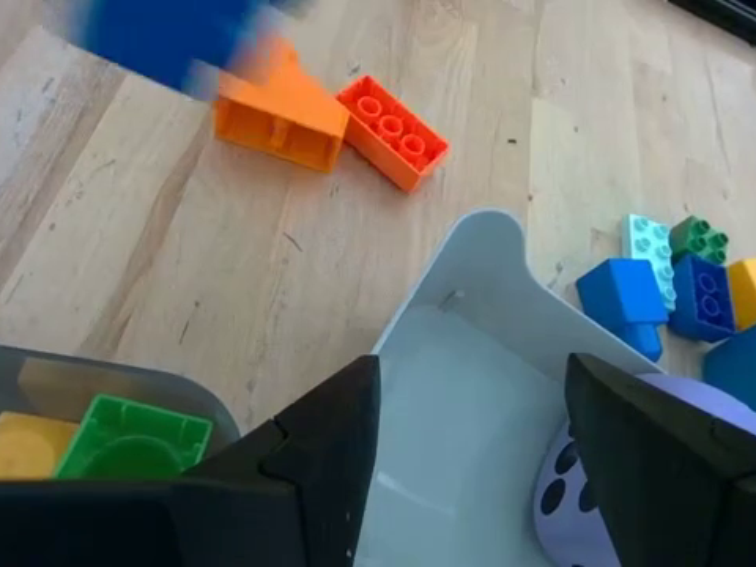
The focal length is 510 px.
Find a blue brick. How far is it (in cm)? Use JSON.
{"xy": [701, 320], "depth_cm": 30.3}
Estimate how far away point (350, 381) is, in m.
0.089
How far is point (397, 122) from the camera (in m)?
0.281
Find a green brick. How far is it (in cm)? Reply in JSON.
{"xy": [695, 238], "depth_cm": 33.1}
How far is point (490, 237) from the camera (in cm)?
21.0
